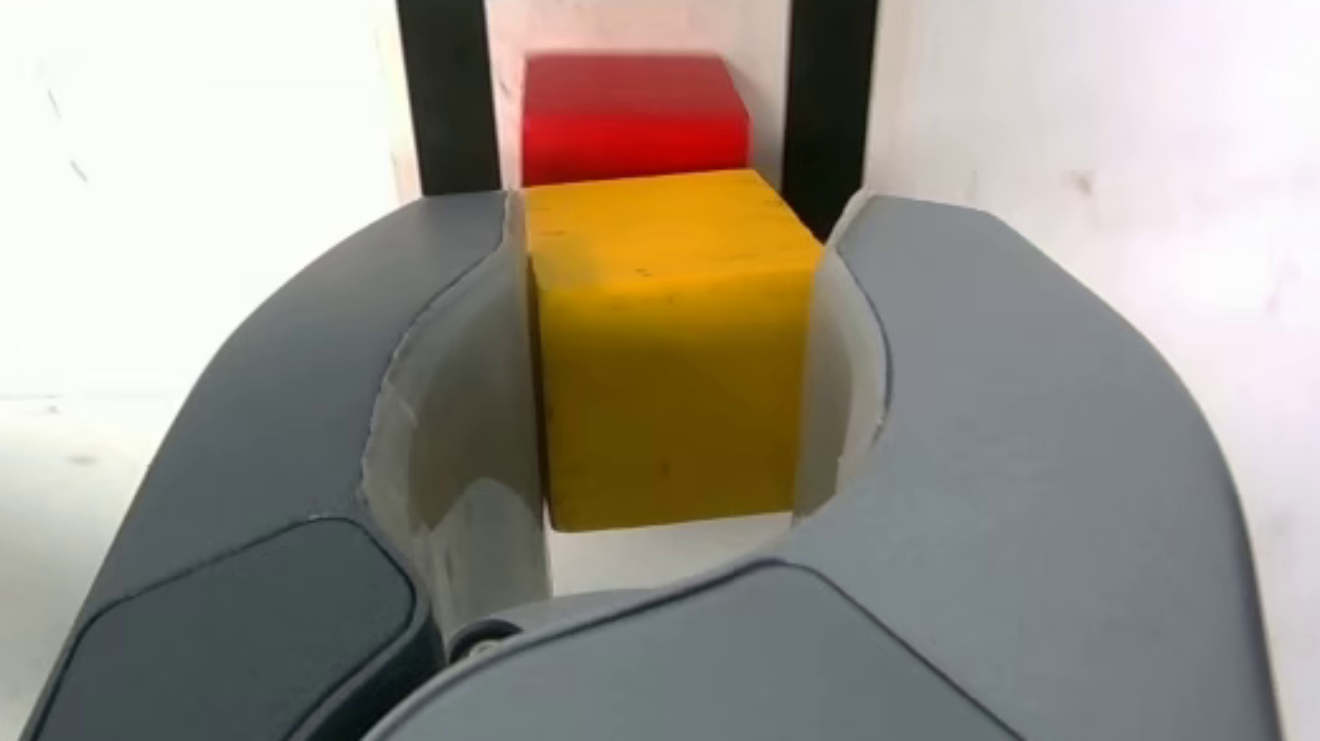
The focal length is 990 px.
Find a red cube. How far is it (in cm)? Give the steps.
Pixel: (600, 115)
Endpoints: (521, 119), (747, 119)
Size in pixels = 747 - 521 = 226 px
Actual size: about 3.9 cm
Distance = focal length * actual size / size in pixels = 990 * 3.9 / 226 = 17.1 cm
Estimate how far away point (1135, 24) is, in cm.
19.8
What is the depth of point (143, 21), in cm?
20.4
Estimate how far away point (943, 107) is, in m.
0.208
